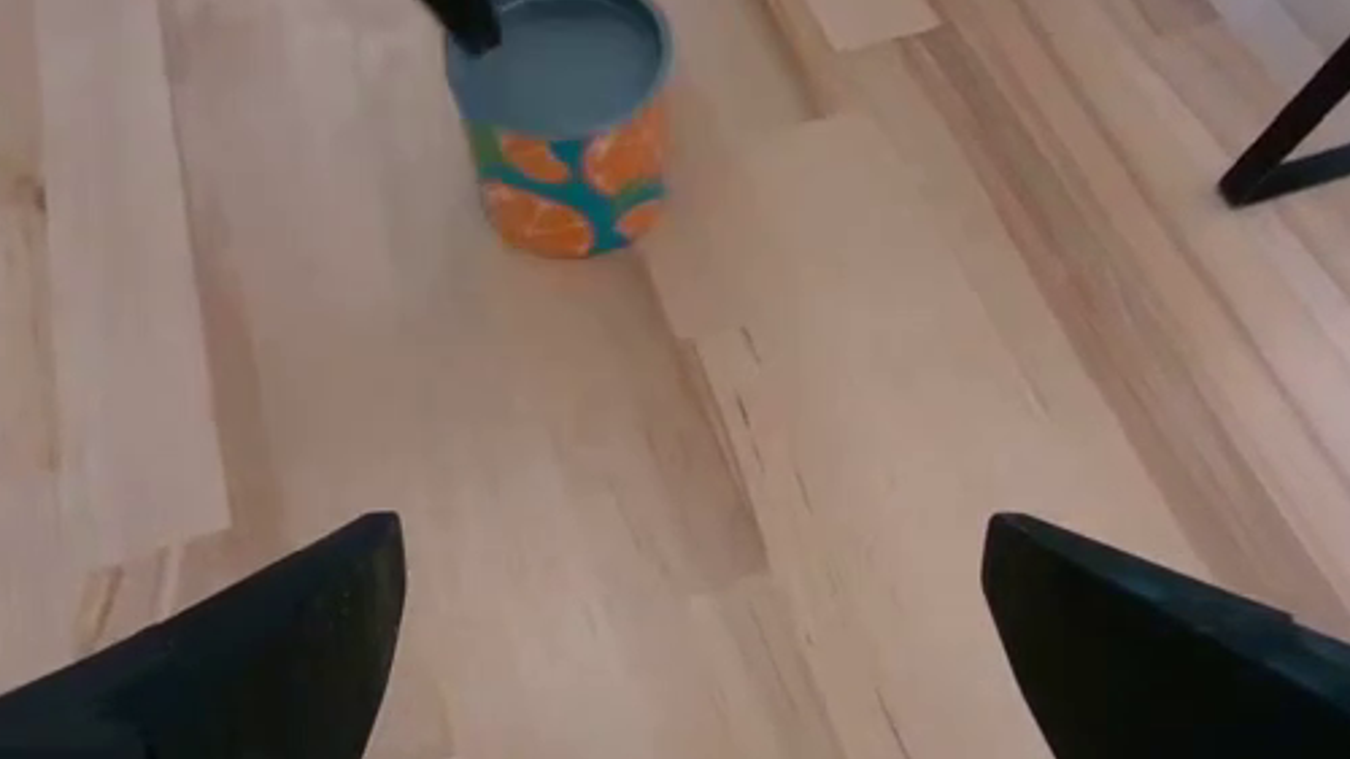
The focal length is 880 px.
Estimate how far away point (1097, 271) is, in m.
0.274
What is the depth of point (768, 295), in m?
0.273
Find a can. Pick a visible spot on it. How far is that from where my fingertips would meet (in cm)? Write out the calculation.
Where the fingertips would meet: pixel (714, 545), depth ≈ 10.9 cm
Can: pixel (557, 95), depth ≈ 24.0 cm
Forward = object depth - fingertip depth = 24.0 - 10.9 = 13.1 cm
Right of the fingertips ≈ -3.0 cm
Down from the fingertips ≈ -10.0 cm
Total distance = √(forward² + right² + down²) = √(13.1² + (-3.0)² + (-10.0)²) = 16.8 cm
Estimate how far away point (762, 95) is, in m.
0.306
